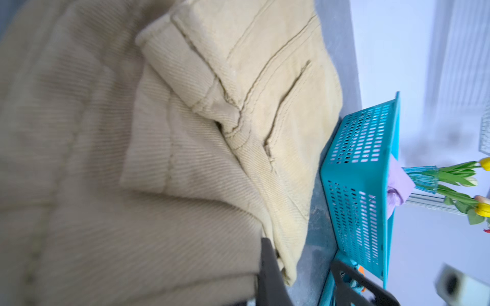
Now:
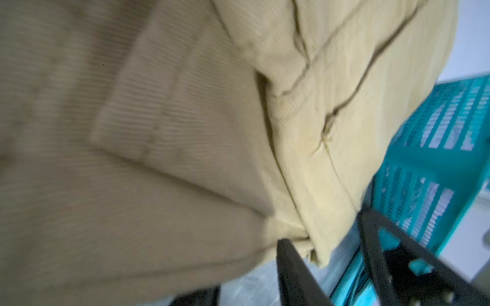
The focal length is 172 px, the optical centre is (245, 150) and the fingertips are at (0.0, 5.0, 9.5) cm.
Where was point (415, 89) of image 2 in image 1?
[324, 120]
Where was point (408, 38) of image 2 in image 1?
[302, 89]
